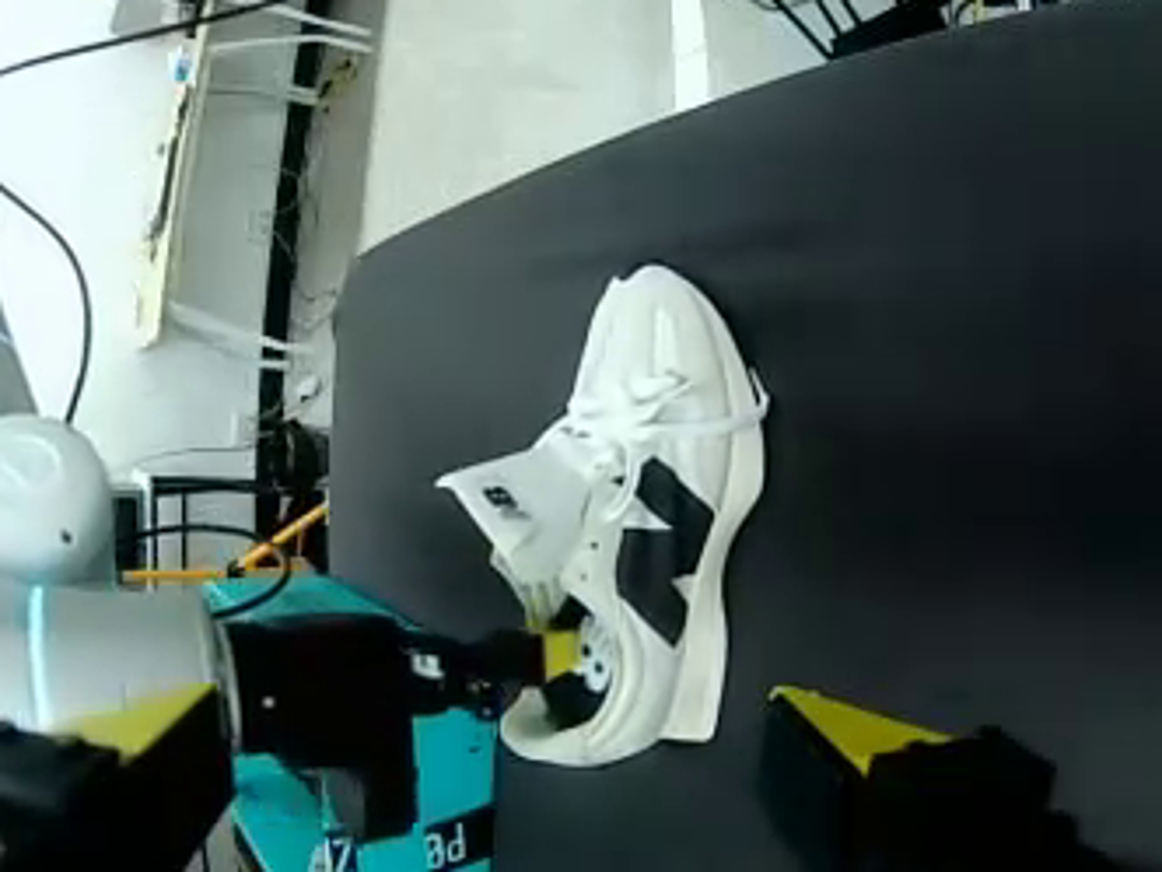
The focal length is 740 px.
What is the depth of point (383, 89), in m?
2.71
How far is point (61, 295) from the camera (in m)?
2.80
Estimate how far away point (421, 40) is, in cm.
245.4
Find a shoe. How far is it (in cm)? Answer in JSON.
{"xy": [614, 520], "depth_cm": 38.5}
